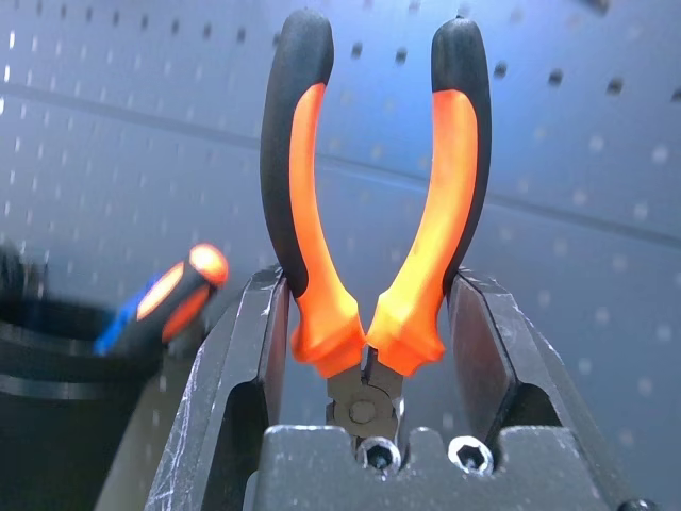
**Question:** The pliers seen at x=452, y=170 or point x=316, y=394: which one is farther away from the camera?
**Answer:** point x=316, y=394

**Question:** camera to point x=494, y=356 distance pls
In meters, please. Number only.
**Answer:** 0.098

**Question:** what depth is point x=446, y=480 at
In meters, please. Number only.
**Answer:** 0.062

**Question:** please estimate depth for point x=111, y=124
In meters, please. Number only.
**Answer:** 0.296

